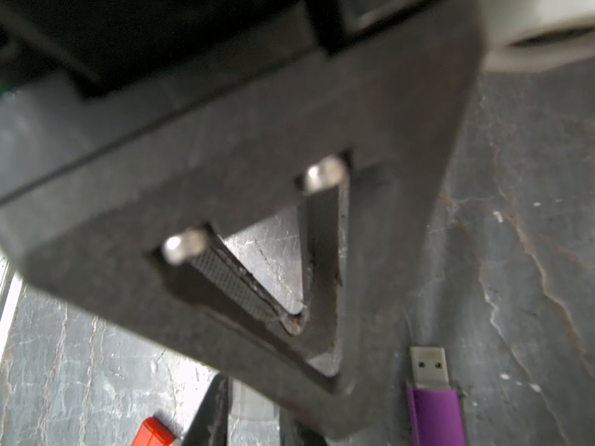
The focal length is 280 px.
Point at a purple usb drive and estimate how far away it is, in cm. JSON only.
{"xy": [436, 427], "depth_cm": 10.5}
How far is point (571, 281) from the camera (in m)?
0.108
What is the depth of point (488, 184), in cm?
12.1
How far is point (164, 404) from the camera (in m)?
0.143
